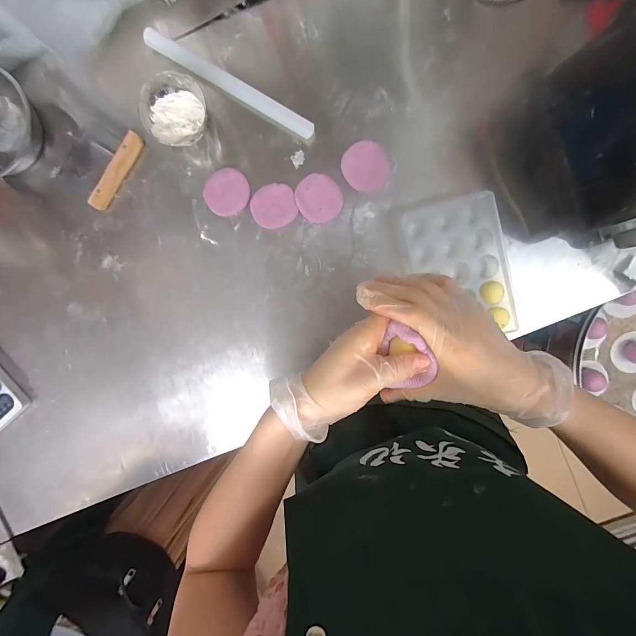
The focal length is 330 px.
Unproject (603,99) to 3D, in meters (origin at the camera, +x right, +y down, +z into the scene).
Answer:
(0.459, -0.352, 0.525)

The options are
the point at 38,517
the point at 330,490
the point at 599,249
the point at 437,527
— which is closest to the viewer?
the point at 437,527

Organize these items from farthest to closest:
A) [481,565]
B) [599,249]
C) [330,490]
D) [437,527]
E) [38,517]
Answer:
[38,517], [599,249], [330,490], [437,527], [481,565]

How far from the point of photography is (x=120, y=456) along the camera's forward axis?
25.56 inches

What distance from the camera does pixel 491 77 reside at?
0.667 m

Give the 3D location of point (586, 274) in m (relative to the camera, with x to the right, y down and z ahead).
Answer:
(0.469, -0.076, 0.571)

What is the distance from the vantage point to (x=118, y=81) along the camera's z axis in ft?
2.010

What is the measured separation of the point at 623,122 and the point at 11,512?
1.328 meters

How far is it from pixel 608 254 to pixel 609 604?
57.3 centimetres

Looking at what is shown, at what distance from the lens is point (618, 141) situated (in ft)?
1.760

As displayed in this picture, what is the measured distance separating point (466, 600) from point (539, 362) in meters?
0.185

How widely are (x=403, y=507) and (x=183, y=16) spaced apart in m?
0.833

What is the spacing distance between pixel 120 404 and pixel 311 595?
1.877 feet

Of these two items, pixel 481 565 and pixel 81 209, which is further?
pixel 81 209

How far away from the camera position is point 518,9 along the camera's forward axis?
583mm

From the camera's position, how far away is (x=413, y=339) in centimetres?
26.3

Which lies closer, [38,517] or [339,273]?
[339,273]

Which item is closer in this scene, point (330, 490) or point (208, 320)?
point (330, 490)

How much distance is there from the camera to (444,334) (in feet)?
0.831

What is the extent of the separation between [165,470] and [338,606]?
1.799 ft

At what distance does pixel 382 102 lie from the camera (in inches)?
22.04

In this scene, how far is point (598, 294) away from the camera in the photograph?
0.569 metres

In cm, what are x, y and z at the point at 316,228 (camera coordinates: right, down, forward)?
(-0.2, -16.0, 58.4)
